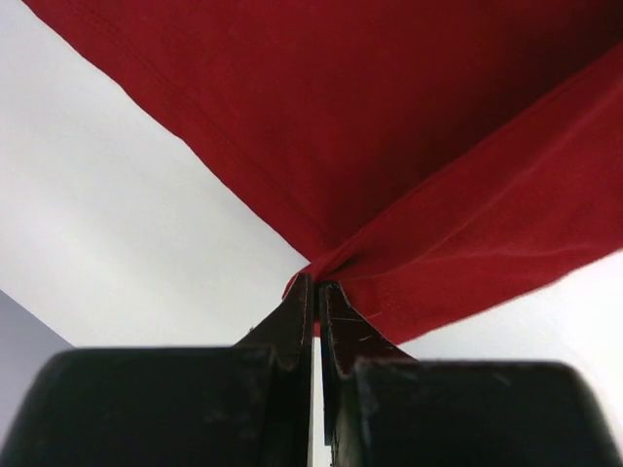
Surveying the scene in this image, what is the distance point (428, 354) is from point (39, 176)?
10.96 inches

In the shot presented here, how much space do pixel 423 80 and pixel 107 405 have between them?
154mm

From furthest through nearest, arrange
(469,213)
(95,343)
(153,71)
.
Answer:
(95,343), (153,71), (469,213)

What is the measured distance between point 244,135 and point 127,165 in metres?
0.086

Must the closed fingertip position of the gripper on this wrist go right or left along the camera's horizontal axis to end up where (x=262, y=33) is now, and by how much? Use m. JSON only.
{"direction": "left", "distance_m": 0.024}

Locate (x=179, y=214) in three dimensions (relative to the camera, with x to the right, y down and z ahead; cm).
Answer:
(-8.3, -1.2, 23.1)

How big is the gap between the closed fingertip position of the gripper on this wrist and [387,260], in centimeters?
3.2

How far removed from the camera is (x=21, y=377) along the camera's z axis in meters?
0.371

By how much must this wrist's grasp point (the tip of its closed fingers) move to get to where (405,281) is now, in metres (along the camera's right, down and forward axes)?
(0.043, 0.004, 0.039)

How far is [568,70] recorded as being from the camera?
5.30 inches

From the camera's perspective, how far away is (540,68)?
5.40 inches

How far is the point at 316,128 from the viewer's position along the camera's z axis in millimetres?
175

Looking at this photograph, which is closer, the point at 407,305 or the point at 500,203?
the point at 500,203

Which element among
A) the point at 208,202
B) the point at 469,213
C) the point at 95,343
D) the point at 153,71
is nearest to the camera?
the point at 469,213

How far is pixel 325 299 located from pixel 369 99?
0.093 metres

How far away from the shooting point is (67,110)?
0.717ft

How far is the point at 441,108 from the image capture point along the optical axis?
15.5 cm

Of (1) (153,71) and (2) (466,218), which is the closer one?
(2) (466,218)

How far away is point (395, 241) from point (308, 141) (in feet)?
0.209

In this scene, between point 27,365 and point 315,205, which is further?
point 27,365

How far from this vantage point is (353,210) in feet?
0.626

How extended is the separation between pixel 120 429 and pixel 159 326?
295mm

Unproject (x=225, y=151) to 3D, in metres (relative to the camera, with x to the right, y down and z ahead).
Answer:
(-0.047, -0.043, 0.198)

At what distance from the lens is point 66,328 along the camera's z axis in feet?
1.144

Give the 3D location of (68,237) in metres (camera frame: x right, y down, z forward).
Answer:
(-0.184, 0.003, 0.279)

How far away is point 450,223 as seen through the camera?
152mm

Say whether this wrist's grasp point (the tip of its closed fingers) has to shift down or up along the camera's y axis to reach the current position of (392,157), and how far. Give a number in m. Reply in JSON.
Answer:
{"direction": "up", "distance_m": 0.054}
